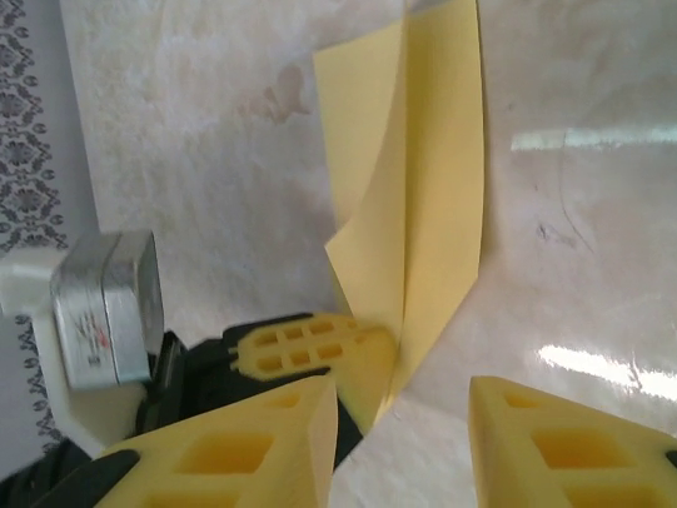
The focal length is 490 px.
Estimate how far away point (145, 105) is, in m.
0.415
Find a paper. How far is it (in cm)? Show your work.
Position in the image: (398, 88)
Edges: (394, 24), (418, 366)
Span in the image = √((418 − 394)² + (366 − 24)²) = 343 px
Real span ≈ 14.1 cm
Depth = focal length × real span ÷ span in the image = 490 × 14.1 ÷ 343 = 20.1 cm
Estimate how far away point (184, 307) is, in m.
0.428
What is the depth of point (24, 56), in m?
0.583
